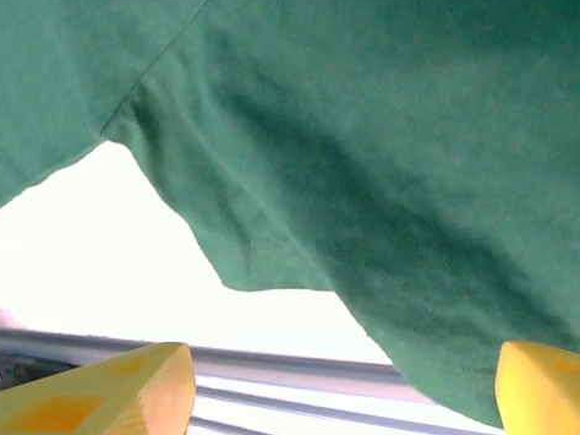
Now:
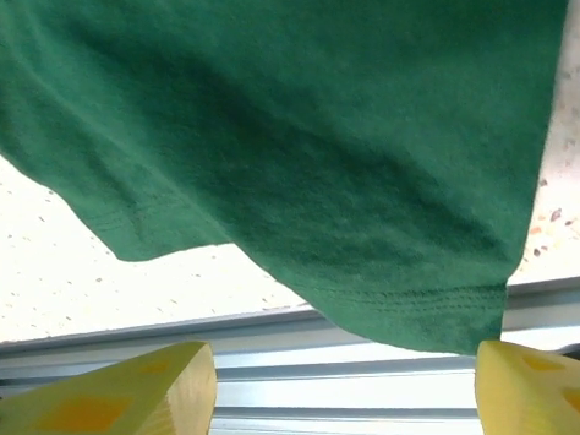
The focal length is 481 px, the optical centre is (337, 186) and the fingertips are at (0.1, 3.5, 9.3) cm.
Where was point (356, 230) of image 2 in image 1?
[446, 307]
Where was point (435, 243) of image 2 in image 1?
[516, 330]
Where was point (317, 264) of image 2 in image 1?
[407, 330]
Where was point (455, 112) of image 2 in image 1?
[551, 219]
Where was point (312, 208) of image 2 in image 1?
[410, 281]
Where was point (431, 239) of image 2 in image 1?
[513, 326]
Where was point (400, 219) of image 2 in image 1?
[488, 303]
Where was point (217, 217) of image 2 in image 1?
[326, 272]
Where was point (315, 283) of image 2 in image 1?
[402, 346]
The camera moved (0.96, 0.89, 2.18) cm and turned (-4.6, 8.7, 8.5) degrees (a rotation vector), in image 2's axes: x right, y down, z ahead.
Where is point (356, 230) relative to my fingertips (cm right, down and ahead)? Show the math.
Match in image 1: (446, 307)
Lens distortion: small
Corrected for the turn = (446, 307) rotated by (4.6, -8.7, -8.5) degrees = (383, 253)
Shift in x = 383 − 356 = 27 px
Pixels from centre = 383 − 337 = 46 px
Depth = (focal length × move right − pixels from centre × move ahead) ÷ shift = (481 × 0.96 − 46 × 2.18) ÷ 27 = (461.76 − 100.28) ÷ 27 = 361.48 ÷ 27 = 13.4 cm
Right of the camera = (x − centre x) × depth ÷ focal length = (356 − 337) × 13.4 ÷ 481 = 0.5 cm
Down from the camera = (y − centre y) × depth ÷ focal length = (230 − 186) × 13.4 ÷ 481 = 1.2 cm
From the fingertips = (right, down, depth) − fingertips = (0.5, 1.2, 13.4) − (0.1, 3.5, 9.3) = (0.4, -2.3, 4.1) cm
Between the fingers? no
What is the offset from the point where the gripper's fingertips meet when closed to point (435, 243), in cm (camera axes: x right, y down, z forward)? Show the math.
Match in image 1: (516, 330)
Lens distortion: small
Corrected for the turn = (516, 330) rotated by (4.6, -8.7, -8.5) degrees = (450, 263)
Shift in y = 263 − 243 = 20 px
Pixels from centre = 263 − 186 = 77 px
Depth = (focal length × move down − pixels from centre × move ahead) ÷ shift = (481 × 0.89 − 77 × 2.18) ÷ 20 = (428.09 − 167.86) ÷ 20 = 260.23 ÷ 20 = 13.0 cm
Right of the camera = (x − centre x) × depth ÷ focal length = (435 − 337) × 13.0 ÷ 481 = 2.6 cm
Down from the camera = (y − centre y) × depth ÷ focal length = (243 − 186) × 13.0 ÷ 481 = 1.5 cm
From the fingertips = (right, down, depth) − fingertips = (2.6, 1.5, 13.0) − (0.1, 3.5, 9.3) = (2.5, -2.0, 3.7) cm
Between the fingers? no
